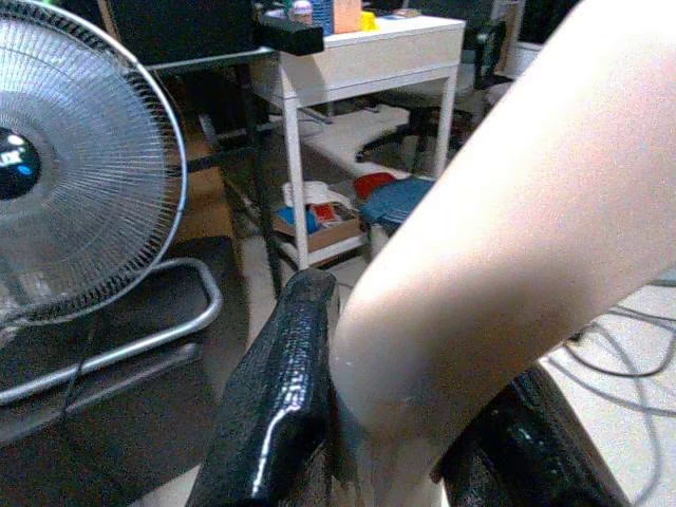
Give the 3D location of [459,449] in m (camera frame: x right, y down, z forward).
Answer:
(0.019, 0.030, 0.064)

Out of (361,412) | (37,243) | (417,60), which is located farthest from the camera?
(417,60)

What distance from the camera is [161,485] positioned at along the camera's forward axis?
0.822m

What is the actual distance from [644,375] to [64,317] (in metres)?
1.178

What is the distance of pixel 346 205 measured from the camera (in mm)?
1380

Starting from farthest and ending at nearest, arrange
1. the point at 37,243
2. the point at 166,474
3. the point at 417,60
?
the point at 417,60 → the point at 166,474 → the point at 37,243

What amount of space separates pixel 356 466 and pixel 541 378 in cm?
3.1

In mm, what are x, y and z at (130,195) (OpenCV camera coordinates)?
(-302, -78, 626)

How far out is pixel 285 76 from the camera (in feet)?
2.999

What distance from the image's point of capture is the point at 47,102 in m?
0.571

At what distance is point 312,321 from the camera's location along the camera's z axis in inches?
2.72

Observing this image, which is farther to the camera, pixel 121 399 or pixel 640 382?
pixel 640 382

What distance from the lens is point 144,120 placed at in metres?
0.619

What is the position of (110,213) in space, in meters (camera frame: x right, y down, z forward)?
(-0.328, -0.051, 0.620)

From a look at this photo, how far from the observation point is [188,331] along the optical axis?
0.715m

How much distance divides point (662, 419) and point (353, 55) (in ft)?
3.377

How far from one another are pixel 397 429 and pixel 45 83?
0.691 meters

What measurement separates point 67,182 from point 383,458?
0.658 meters

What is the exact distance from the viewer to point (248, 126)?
95.8 centimetres

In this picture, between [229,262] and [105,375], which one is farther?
[229,262]

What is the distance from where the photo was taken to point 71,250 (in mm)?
612

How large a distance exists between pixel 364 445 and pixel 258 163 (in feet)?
3.260

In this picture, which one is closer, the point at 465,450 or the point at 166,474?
the point at 465,450
